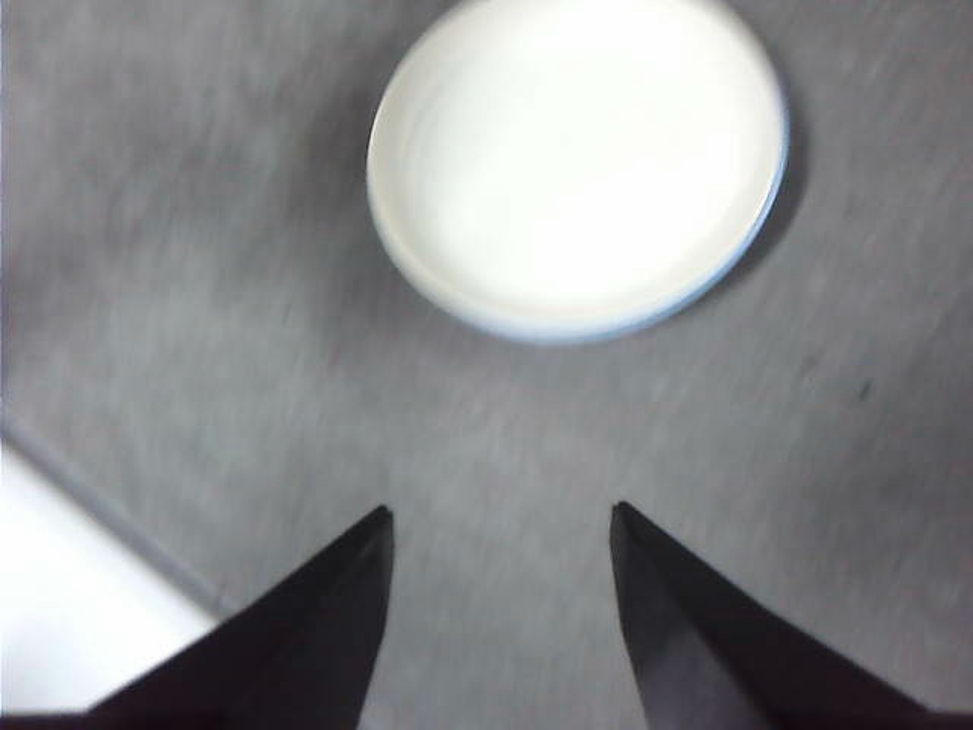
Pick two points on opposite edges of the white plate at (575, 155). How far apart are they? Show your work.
Physical span ≈ 21.0 cm
Edge pixels: (368, 169), (782, 169)
Span in the image = 782 - 368 = 414 px
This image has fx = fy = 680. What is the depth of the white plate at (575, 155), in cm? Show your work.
Distance = focal length * physical span / span in the image = 680 * 21.0 / 414 = 34.5 cm
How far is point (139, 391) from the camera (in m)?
0.41
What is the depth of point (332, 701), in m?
0.09
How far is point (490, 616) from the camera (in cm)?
31.7
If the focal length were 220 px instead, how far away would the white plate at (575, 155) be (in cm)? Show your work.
Distance = focal length * physical span / span in the image = 220 * 21.0 / 414 = 11.2 cm
